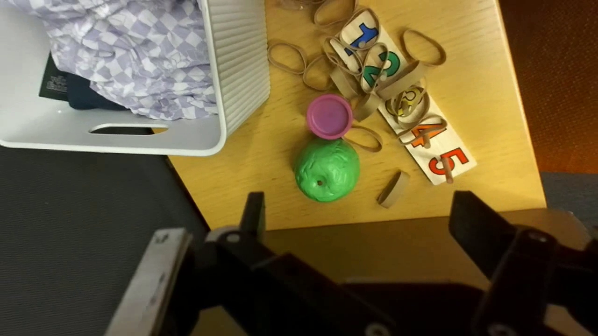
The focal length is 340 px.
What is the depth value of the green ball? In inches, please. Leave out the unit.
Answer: 15.3
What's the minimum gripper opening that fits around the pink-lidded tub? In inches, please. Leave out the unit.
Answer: 2.0
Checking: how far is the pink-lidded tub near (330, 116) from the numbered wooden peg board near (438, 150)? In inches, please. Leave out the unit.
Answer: 5.5
